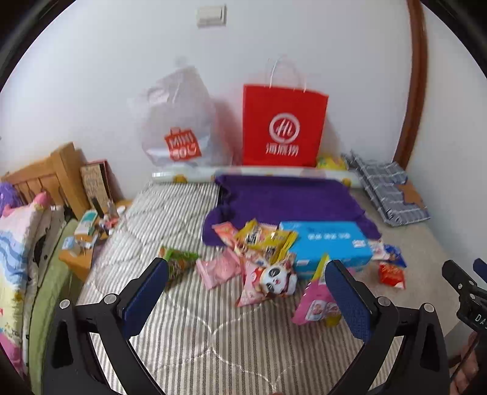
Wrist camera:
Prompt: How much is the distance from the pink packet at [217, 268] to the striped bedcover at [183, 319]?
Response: Roughly 9 cm in a straight line.

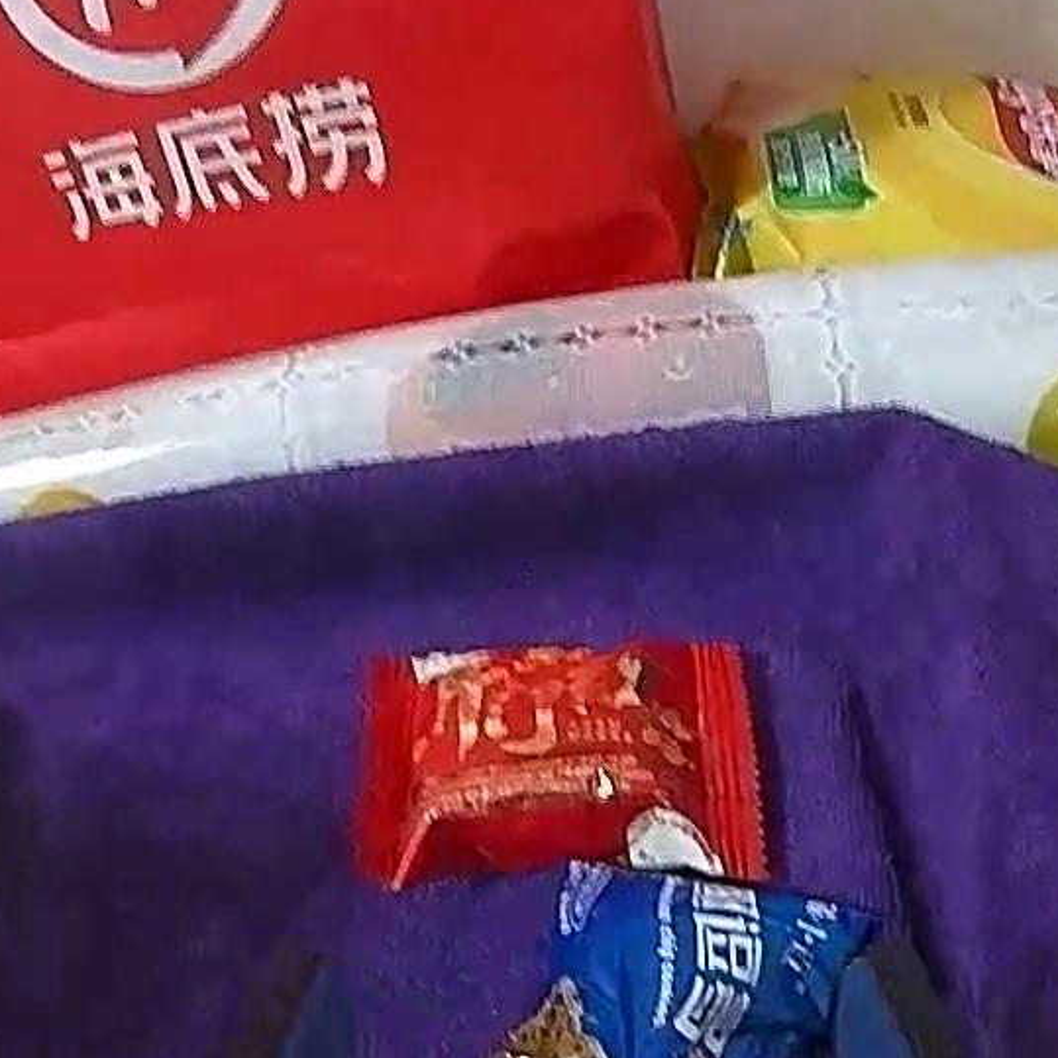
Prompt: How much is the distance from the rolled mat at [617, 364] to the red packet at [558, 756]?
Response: Roughly 9 cm in a straight line.

